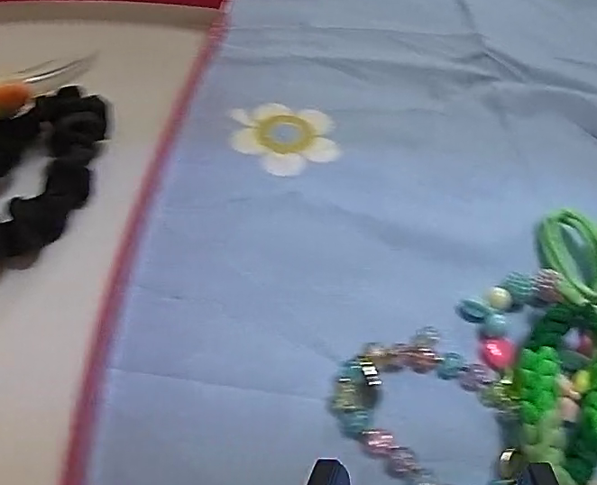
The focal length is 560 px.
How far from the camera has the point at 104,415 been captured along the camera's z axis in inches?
6.53

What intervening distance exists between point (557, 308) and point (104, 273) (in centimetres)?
16.8

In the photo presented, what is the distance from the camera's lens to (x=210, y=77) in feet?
0.865

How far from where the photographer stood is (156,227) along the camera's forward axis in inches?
8.27

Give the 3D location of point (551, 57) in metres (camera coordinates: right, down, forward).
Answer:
(0.152, -0.124, 0.315)

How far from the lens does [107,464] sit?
0.157 metres

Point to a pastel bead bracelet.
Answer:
(399, 416)

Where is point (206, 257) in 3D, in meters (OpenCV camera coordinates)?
(-0.034, 0.005, 0.205)

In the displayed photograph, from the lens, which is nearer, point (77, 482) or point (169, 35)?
point (77, 482)

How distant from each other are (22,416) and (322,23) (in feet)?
0.799

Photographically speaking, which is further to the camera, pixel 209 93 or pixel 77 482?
pixel 209 93

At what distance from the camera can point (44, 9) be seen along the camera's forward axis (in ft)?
0.932

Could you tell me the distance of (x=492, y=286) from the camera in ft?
0.691

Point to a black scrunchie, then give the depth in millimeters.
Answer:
[24,181], 217 millimeters

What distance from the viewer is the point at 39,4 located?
0.283 m

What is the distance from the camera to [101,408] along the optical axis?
0.166 metres

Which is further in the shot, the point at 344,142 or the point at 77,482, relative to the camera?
the point at 344,142

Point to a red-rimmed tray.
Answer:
(146,177)

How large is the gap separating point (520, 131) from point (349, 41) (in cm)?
10.4

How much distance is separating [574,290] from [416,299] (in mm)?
63

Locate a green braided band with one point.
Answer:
(563, 393)
